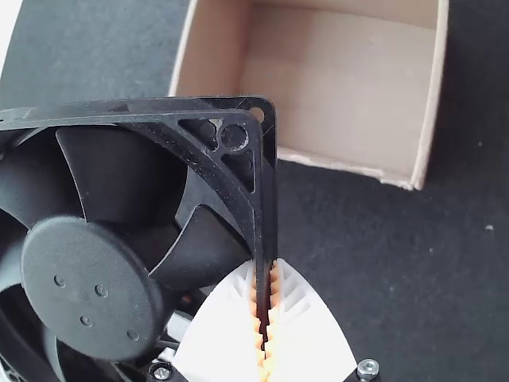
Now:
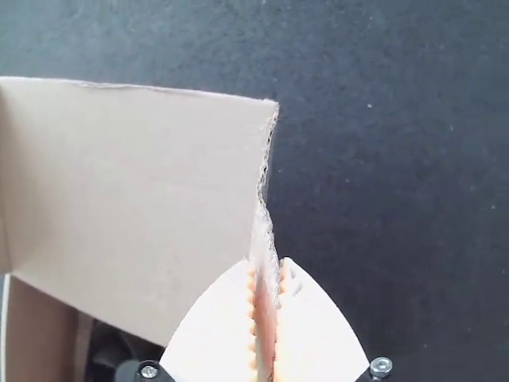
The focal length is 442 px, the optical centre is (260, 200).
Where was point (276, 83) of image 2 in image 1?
out of view
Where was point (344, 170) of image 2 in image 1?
out of view
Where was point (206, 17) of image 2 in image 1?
out of view
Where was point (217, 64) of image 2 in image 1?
out of view
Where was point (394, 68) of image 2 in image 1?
out of view
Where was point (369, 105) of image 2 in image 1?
out of view
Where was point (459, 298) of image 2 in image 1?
out of view
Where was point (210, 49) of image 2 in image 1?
out of view
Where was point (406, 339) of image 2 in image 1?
out of view
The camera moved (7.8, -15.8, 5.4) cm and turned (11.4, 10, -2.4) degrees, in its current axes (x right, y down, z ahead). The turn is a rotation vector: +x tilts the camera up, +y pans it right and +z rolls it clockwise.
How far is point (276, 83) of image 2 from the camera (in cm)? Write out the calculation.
Match in image 1: out of view, so can't triangulate
Estimated depth: about 31.2 cm
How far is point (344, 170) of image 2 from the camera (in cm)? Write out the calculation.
Match in image 1: out of view, so can't triangulate
Estimated depth: about 29.2 cm
